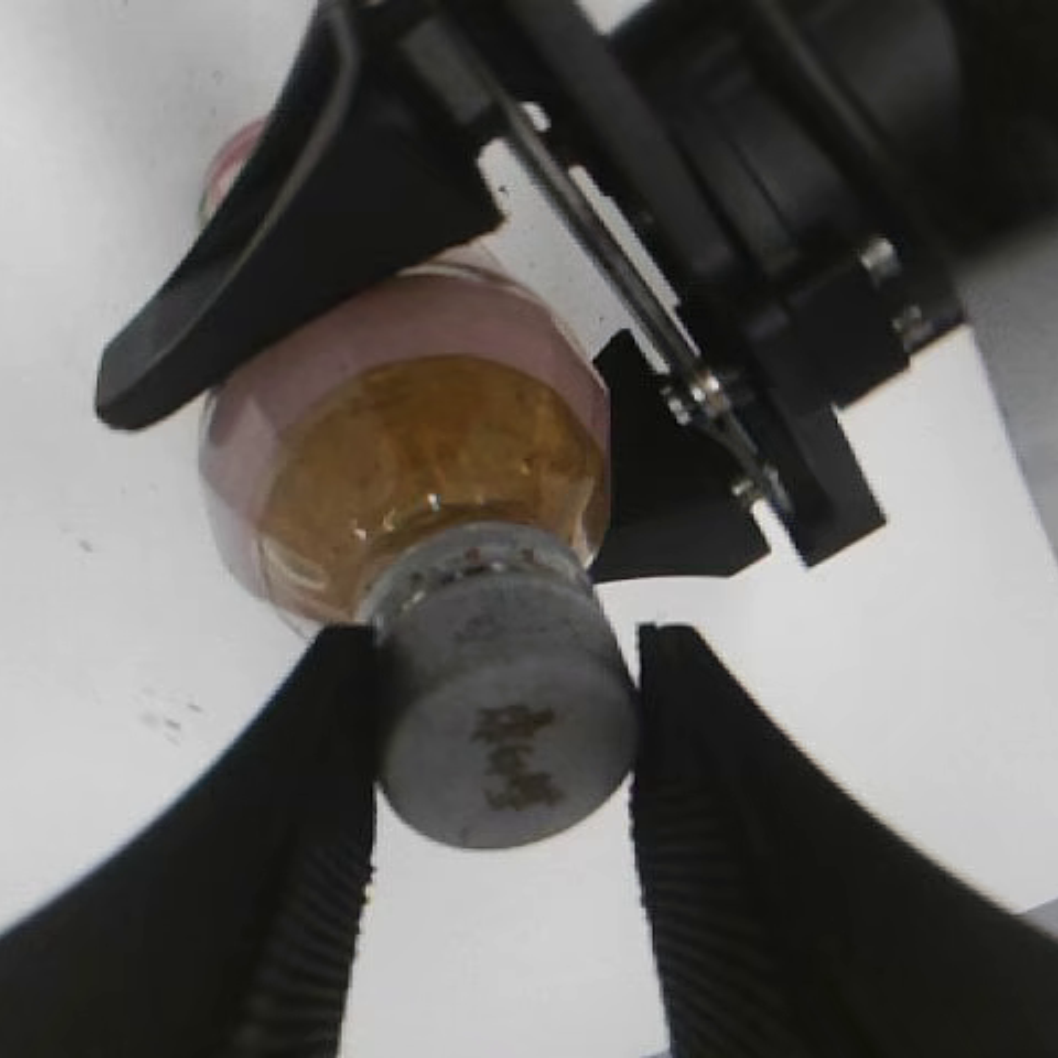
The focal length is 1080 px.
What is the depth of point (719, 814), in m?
0.083
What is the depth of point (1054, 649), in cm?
46.0
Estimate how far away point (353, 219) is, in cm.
13.4
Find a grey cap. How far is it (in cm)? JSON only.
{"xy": [508, 710], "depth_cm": 10.8}
